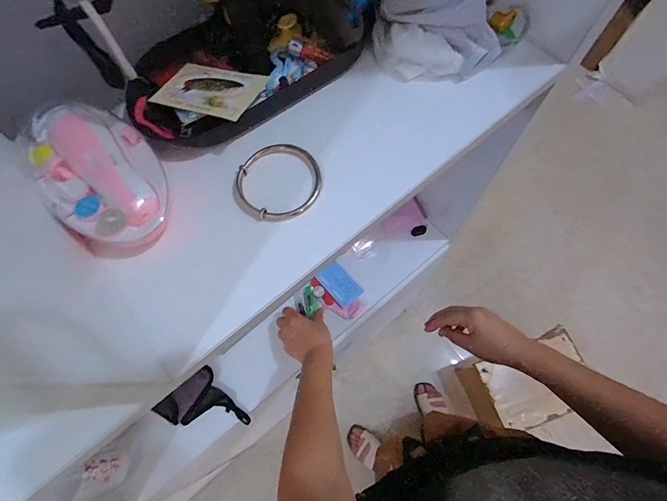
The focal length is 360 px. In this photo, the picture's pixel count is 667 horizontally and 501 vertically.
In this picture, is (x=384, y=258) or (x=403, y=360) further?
(x=403, y=360)

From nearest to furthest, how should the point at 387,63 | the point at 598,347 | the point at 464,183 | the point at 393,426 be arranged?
the point at 387,63, the point at 464,183, the point at 393,426, the point at 598,347

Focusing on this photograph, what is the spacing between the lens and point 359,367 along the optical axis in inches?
55.06

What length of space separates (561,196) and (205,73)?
1.549 metres

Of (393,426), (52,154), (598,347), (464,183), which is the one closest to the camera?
(52,154)

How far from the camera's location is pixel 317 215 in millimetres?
328

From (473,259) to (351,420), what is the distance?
0.862 metres

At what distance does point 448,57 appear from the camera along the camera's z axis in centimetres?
30.6

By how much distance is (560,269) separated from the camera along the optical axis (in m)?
1.524

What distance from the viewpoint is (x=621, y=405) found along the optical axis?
0.402 meters

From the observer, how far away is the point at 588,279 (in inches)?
57.74

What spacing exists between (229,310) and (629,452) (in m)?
0.465

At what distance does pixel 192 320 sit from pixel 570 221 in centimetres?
162.7

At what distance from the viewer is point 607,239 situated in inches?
53.32

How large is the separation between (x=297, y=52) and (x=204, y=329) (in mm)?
242

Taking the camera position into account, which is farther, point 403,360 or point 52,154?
point 403,360

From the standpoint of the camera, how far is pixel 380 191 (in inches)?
13.25

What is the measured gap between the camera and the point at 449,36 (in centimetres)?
30.0

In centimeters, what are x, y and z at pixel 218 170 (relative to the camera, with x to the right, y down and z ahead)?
(-9.7, -6.7, 30.0)

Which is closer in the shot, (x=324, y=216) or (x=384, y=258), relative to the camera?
(x=324, y=216)

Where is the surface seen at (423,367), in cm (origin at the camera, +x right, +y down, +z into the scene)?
(34.4, 44.6, 136.7)

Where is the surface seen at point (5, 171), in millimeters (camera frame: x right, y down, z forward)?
(-220, -53, 239)

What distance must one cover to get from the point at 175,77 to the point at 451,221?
1.771ft
